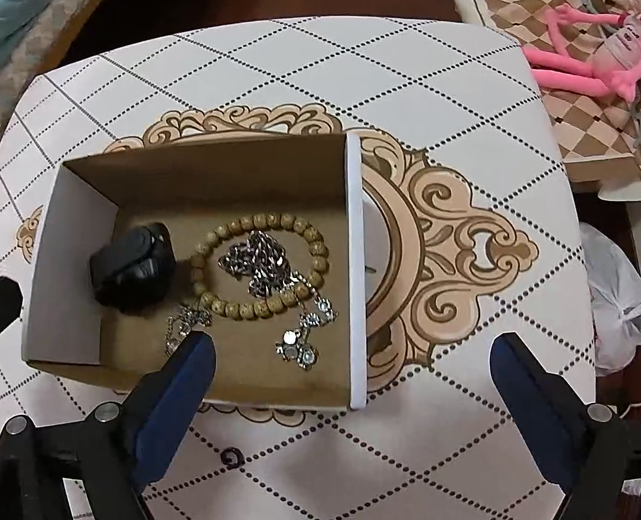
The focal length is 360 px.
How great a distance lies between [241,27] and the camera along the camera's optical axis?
0.286m

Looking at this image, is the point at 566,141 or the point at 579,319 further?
the point at 566,141

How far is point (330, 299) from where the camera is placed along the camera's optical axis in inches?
8.31

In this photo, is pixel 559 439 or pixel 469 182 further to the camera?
pixel 469 182

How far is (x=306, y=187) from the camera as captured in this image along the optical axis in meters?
0.208

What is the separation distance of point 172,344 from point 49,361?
0.082m

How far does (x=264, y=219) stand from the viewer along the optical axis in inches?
8.78

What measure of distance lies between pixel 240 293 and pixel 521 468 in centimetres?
20.8

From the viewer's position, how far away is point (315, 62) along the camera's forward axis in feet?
0.869

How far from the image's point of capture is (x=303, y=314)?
209 mm

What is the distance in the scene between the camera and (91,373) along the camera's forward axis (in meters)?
0.176

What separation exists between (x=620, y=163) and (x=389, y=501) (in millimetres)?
616

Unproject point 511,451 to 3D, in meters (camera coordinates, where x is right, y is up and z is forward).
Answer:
(0.112, -0.120, 0.178)

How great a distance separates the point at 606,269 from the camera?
486 mm

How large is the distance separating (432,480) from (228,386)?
0.131 m

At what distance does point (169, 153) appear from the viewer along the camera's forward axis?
0.177 meters

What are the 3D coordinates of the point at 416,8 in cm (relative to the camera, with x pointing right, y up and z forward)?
(27.7, 76.1, 88.5)

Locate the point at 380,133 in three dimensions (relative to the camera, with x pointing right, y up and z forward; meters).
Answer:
(0.041, 0.088, 0.241)

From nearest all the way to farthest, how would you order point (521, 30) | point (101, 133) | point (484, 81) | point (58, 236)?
point (58, 236), point (484, 81), point (101, 133), point (521, 30)

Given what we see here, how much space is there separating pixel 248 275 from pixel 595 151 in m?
0.579

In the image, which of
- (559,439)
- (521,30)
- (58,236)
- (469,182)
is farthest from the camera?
(521,30)

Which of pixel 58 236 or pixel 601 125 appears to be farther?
pixel 601 125

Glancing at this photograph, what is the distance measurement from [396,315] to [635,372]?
0.687 meters
